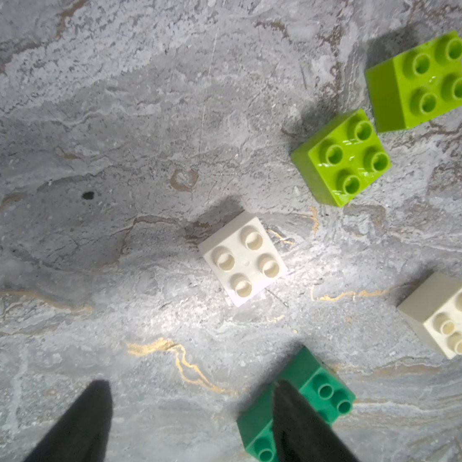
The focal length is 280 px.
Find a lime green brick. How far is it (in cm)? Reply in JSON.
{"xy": [420, 86], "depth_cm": 13.0}
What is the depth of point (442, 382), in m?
0.191
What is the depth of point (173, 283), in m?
0.158
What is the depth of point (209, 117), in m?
0.143
